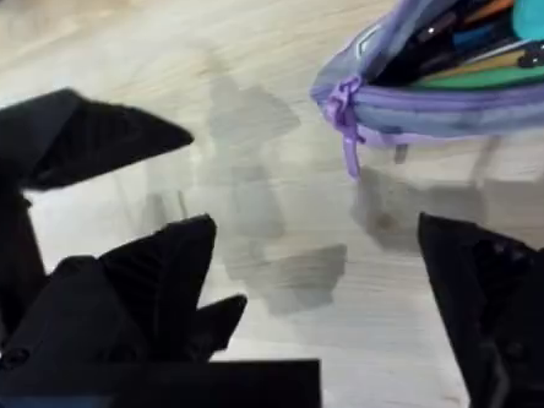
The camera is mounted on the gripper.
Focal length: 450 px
Could you estimate how far the bag at x=491, y=107 is from the camera?
Answer:
178 mm.
Could you estimate how far the spot at x=501, y=196 is from the camera?
Answer:
268 mm.
Could you estimate how far the spot at x=510, y=210 is from the camera?
Answer:
266 mm.
Could you estimate how far the spot at x=212, y=370 is from the camera?
Answer:
103 mm.
Could you estimate how far the spot at x=268, y=228 is from the camera?
Answer:
375 mm.
Could you estimate how far the spot at x=446, y=184 is from the camera?
Answer:
287 mm.
At what distance from the camera does the spot at x=479, y=164 appear?
Answer:
273 mm.
